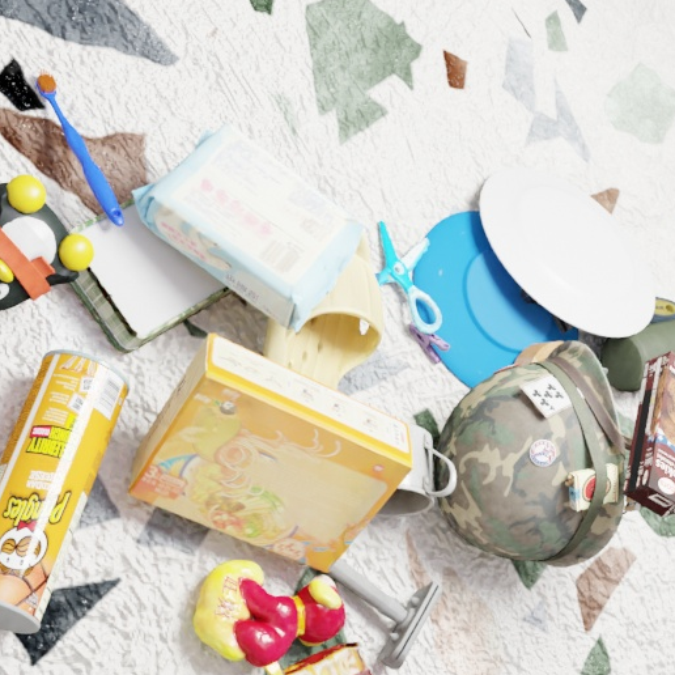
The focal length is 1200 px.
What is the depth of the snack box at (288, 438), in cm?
102.5
